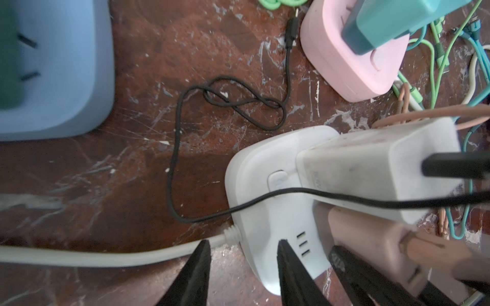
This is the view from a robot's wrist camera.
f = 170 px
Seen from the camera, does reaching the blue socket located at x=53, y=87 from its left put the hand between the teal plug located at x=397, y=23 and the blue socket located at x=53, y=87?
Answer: no
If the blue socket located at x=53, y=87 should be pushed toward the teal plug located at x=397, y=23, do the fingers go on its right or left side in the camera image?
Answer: left
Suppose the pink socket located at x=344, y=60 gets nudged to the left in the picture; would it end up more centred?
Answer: yes
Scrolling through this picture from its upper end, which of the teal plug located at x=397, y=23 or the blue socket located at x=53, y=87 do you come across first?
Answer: the teal plug
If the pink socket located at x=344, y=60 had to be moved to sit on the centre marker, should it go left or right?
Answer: left
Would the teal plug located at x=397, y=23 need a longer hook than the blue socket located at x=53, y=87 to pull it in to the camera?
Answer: yes
